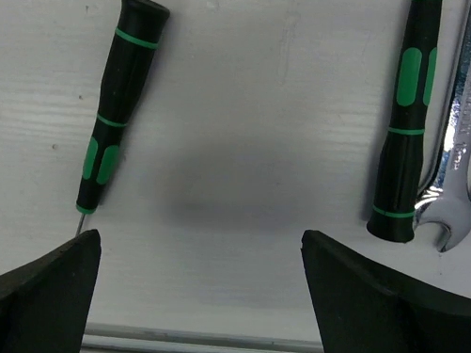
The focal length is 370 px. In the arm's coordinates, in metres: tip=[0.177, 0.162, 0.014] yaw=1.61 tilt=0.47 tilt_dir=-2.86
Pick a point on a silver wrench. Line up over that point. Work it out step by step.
Silver wrench: at (445, 205)
Going straight down, the gripper lands at: (207, 209)
Gap right in the picture ≈ 0.106 m
Gap up in the picture ≈ 0.007 m
Picture right, in the arm's axes = (cos(yaw), sin(yaw)) = (cos(1.61), sin(1.61)) = (-0.039, 0.999)
Picture up, in the arm's axes = (-sin(yaw), cos(yaw)) = (-0.999, -0.039)
Move = gap right * picture right + gap up * picture up = 0.106 * (-0.039, 0.999) + 0.007 * (-0.999, -0.039) = (-0.011, 0.106) m
Goal = tip + move = (0.177, 0.162) + (-0.011, 0.106) = (0.166, 0.268) m
Length of the move = sqrt((-0.011)^2 + 0.106^2) = 0.107 m
Lined up before moving (within 0.02 m)? 0.107 >= 0.02, so no
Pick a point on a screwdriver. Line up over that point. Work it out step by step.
Screwdriver: at (144, 18)
Going straight down, the gripper lands at: (207, 209)
Gap right in the picture ≈ -0.021 m
Gap up in the picture ≈ 0.083 m
Picture right, in the arm's axes = (cos(yaw), sin(yaw)) = (cos(1.61), sin(1.61)) = (-0.039, 0.999)
Picture up, in the arm's axes = (-sin(yaw), cos(yaw)) = (-0.999, -0.039)
Move = gap right * picture right + gap up * picture up = -0.021 * (-0.039, 0.999) + 0.083 * (-0.999, -0.039) = (-0.082, -0.024) m
Goal = tip + move = (0.177, 0.162) + (-0.082, -0.024) = (0.095, 0.138) m
Length of the move = sqrt((-0.082)^2 + (-0.024)^2) = 0.085 m
Lined up before moving (within 0.02 m)? 0.085 >= 0.02, so no
